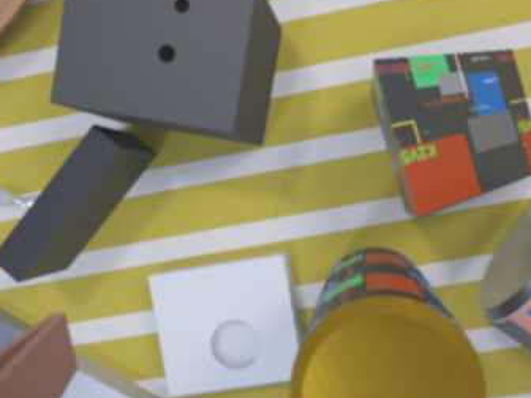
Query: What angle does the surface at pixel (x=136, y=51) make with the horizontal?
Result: approx. 0 degrees
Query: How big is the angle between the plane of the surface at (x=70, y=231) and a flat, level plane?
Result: approx. 90 degrees
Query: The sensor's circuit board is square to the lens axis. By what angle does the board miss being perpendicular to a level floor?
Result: approx. 80 degrees
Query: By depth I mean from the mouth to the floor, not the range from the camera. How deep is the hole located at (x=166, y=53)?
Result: approx. 1 centimetre
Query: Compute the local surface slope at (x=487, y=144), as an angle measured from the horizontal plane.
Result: approx. 45 degrees
